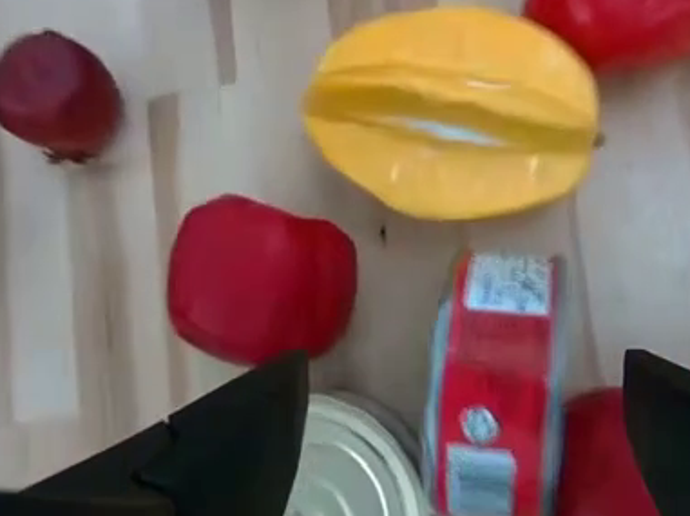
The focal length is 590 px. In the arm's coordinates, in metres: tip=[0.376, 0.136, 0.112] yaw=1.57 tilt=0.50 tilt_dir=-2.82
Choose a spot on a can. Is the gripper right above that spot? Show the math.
Can: at (491, 431)
Where the gripper would land: (478, 361)
Offset right in the picture ≈ 0.003 m
Offset up in the picture ≈ -0.017 m
Picture right, in the arm's axes = (cos(yaw), sin(yaw)) = (cos(1.57), sin(1.57)) = (0.001, 1.000)
Picture up, in the arm's axes = (-sin(yaw), cos(yaw)) = (-1.000, 0.001)
Move = offset right × picture right + offset up × picture up = 0.003 × (0.001, 1.000) + (-0.017) × (-1.000, 0.001) = (0.017, 0.003) m
Target = tip + move = (0.376, 0.136) + (0.017, 0.003) = (0.393, 0.139) m
Distance to move = √(0.017² + 0.003²) = 0.017 m
Lined up (within 0.02 m)? 0.017 < 0.02, so yes
